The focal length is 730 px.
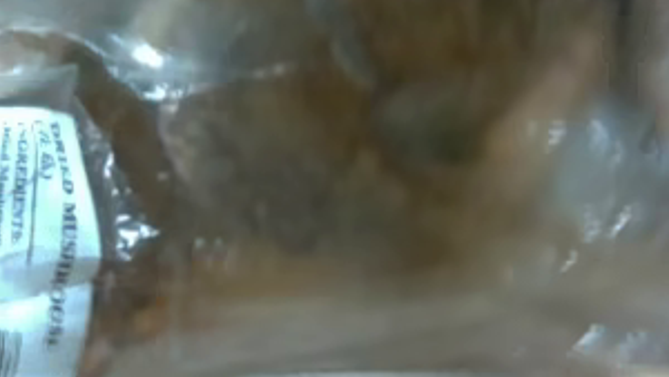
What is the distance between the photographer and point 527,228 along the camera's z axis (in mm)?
113

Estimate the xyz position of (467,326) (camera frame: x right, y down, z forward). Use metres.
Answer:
(0.021, 0.022, 0.121)

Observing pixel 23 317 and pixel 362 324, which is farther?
pixel 362 324

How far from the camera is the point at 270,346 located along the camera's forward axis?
0.420 ft

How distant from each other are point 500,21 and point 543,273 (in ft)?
0.126

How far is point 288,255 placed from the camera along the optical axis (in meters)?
0.118

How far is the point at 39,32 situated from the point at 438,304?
2.96 inches

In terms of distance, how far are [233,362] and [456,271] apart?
0.044 m

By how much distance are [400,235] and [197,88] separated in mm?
39

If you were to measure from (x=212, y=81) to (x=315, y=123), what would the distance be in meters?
0.017

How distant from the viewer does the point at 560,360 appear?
4.78 inches

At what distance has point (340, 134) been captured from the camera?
0.367 feet

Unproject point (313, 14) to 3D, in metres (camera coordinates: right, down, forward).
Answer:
(-0.003, -0.025, 0.106)

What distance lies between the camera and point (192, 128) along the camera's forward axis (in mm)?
110

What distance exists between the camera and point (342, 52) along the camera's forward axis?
10.8 centimetres

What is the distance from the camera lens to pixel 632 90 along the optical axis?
0.338ft

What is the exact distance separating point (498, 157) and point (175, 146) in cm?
4.8

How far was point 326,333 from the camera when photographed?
12.5cm

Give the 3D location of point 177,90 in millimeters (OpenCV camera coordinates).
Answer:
(-24, -15, 108)
